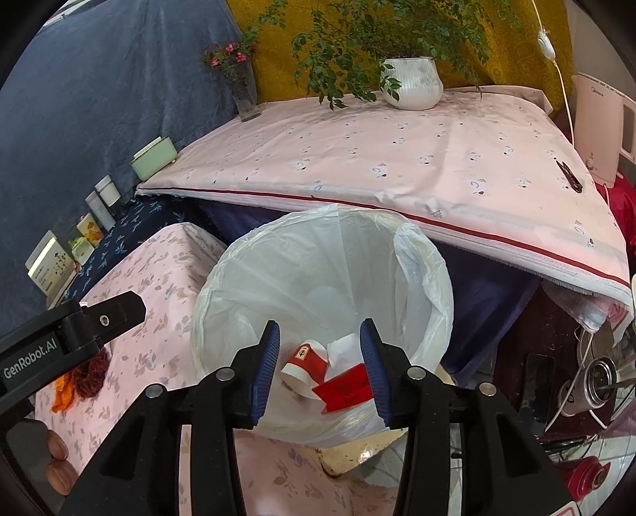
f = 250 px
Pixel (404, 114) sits 0.458 m from the camera.
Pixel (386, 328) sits 0.345 m from the camera.
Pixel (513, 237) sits 0.176 m from the camera.
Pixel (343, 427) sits 0.130 m from the camera.
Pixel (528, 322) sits 0.374 m from the camera.
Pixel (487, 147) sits 0.287 m from the camera.
